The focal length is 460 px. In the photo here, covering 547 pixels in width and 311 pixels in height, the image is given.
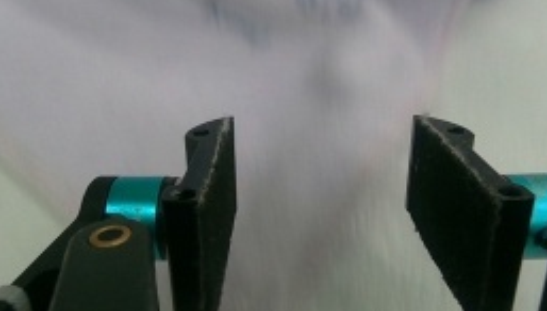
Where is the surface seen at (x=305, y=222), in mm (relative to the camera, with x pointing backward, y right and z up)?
(-129, 9, -18)

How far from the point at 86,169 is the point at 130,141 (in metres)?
0.015

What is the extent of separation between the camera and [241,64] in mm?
157

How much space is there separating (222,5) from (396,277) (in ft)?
0.361

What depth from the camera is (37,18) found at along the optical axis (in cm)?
16.4

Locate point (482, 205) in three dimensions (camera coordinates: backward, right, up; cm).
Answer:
(-7.2, 3.3, -0.8)

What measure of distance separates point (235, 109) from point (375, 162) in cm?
4.7

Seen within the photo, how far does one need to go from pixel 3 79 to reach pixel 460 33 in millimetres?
161

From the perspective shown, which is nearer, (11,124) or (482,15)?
(11,124)

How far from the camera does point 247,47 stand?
0.161 metres

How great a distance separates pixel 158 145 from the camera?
139 millimetres

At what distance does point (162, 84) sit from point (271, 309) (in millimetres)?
80

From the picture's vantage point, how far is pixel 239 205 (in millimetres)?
131

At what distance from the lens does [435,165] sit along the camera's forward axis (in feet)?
0.292

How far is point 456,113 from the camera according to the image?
0.151m

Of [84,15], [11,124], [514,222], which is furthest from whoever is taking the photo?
[84,15]

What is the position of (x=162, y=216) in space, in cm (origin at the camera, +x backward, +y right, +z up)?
(-7.0, -1.7, -0.9)

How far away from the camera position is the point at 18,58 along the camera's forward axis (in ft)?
0.506

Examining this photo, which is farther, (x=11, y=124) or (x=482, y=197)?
(x=11, y=124)

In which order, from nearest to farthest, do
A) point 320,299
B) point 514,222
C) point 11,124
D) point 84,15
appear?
point 514,222
point 320,299
point 11,124
point 84,15

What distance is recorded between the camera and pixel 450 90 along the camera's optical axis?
156mm
